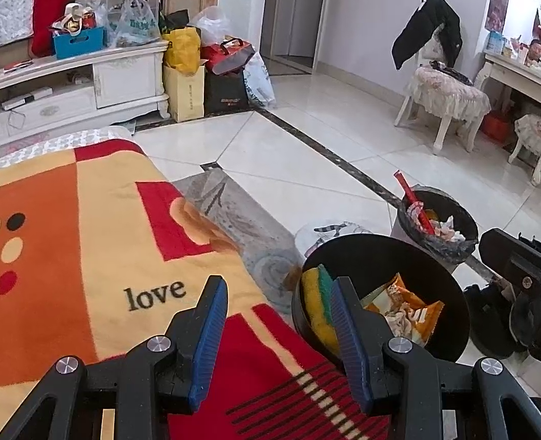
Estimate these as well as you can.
- Between the bin near [448, 285] and the spot at pixel [492, 225], how much farther out is the latter? No need to be exact. Don't use digits.
- Ninety-five centimetres.
- closer to camera: the spot at pixel [493, 134] or the spot at pixel [235, 237]?
- The spot at pixel [235, 237].
- i need the depth for the spot at pixel [365, 8]
No need to be exact. Don't use digits.
- Two hundred forty-five centimetres.
- Which one's nearer, the spot at pixel [259, 245] or the blanket-covered table near [42, 285]?
- The blanket-covered table near [42, 285].
